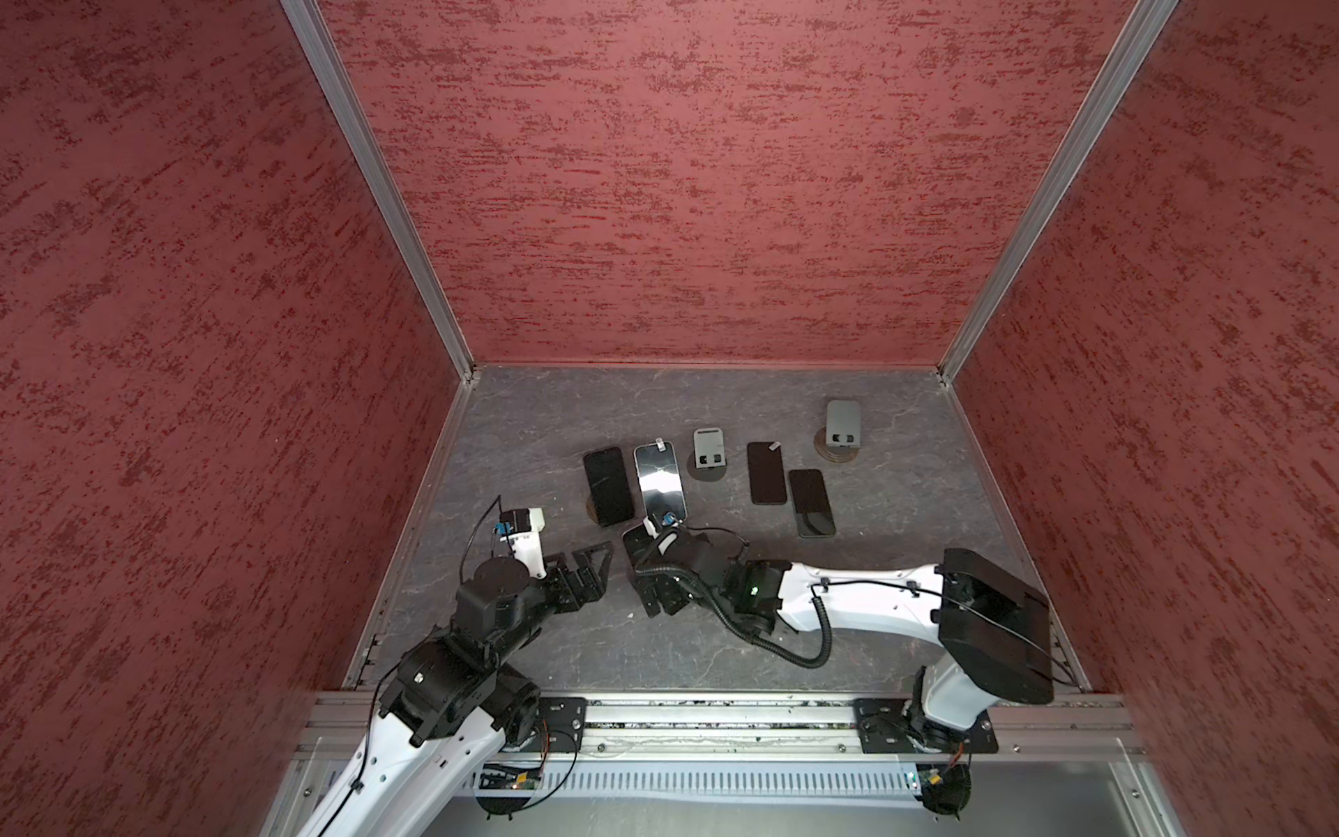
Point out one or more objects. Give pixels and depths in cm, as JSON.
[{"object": "grey stand wooden base", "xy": [838, 443], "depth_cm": 102.7}, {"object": "grey metal phone stand", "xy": [708, 462], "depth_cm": 100.5}]
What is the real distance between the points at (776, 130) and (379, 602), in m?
1.08
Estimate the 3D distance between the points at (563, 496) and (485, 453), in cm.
20.7
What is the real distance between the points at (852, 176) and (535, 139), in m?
0.55
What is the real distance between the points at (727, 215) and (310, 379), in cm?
74.2
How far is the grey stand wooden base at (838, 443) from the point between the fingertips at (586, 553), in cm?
55.9
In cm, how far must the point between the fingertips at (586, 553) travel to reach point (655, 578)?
11.0
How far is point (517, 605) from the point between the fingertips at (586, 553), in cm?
19.9
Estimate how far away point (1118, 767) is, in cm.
73.9
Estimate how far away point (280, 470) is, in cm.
69.6
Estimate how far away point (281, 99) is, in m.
0.70
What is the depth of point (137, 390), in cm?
51.8
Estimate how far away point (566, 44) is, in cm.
74.6
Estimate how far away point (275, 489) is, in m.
0.69
